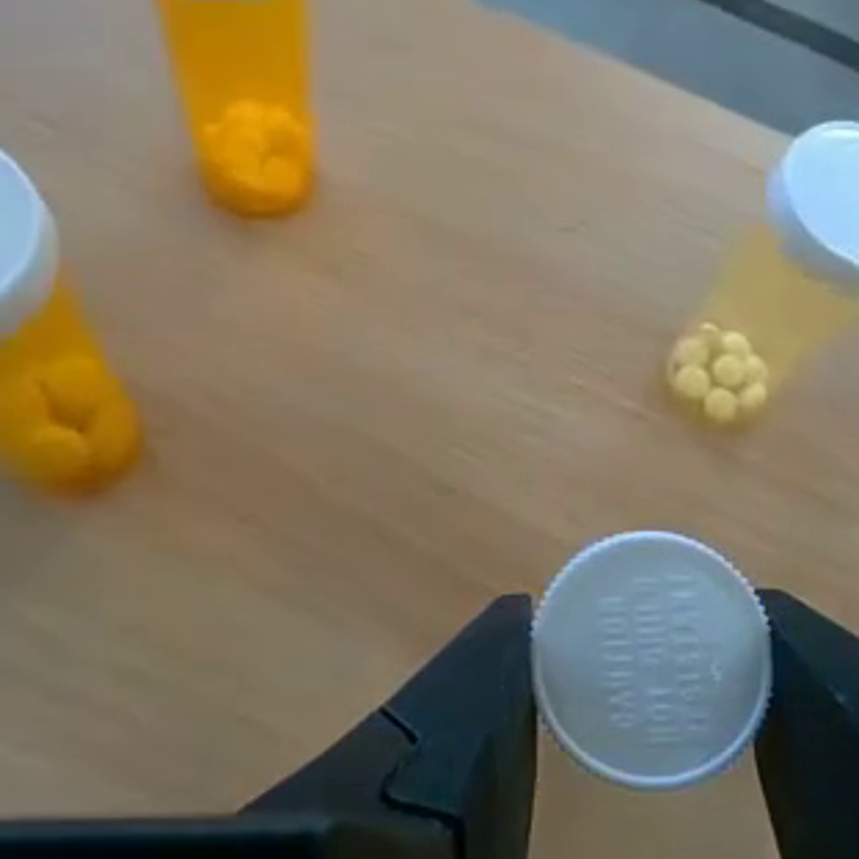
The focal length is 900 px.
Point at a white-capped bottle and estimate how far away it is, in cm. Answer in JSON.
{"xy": [651, 662], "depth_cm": 9.2}
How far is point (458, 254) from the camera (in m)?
0.183
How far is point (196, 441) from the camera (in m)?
0.159
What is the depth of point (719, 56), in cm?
160.7
